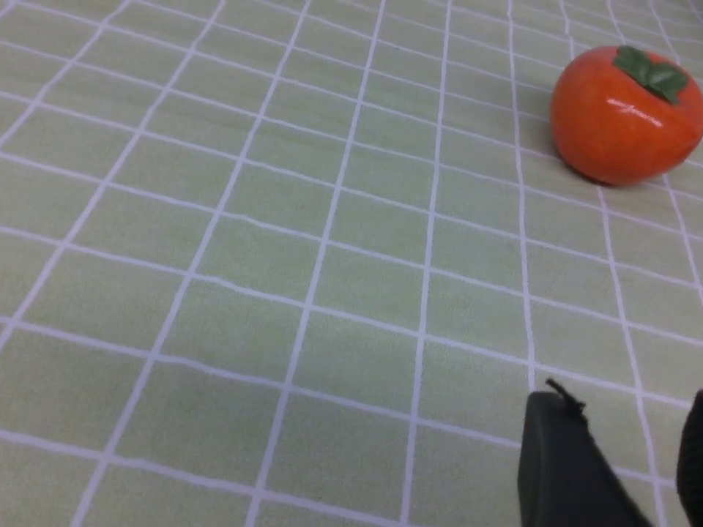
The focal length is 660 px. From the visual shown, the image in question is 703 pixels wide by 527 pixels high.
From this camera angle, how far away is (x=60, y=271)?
0.765 ft

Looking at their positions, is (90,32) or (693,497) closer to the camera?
(693,497)

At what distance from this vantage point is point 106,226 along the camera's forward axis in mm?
253

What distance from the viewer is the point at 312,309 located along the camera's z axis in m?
0.250

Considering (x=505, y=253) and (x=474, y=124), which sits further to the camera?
(x=474, y=124)

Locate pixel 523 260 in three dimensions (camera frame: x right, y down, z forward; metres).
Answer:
(0.079, -0.001, 0.302)

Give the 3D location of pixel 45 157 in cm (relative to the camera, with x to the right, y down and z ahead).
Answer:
(-12.2, -4.3, 27.1)

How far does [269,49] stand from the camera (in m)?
0.375

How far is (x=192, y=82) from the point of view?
0.333 metres

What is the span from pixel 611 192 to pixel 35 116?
287 mm

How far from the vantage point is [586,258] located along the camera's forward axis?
12.39 inches

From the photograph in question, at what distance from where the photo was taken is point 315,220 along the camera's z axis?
0.285 m

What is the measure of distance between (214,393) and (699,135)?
281mm

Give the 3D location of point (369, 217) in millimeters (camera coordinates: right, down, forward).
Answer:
(8, -21, 296)

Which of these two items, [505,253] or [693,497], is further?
[505,253]

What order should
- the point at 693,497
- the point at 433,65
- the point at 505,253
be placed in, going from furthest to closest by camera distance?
the point at 433,65 > the point at 505,253 > the point at 693,497

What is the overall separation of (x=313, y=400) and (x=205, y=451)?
40mm

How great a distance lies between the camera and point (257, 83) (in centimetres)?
34.7

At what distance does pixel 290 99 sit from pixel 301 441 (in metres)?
0.196

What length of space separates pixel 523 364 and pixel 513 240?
7.4 cm

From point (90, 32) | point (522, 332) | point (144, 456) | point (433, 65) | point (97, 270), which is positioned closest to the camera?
point (144, 456)

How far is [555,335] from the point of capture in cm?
27.3
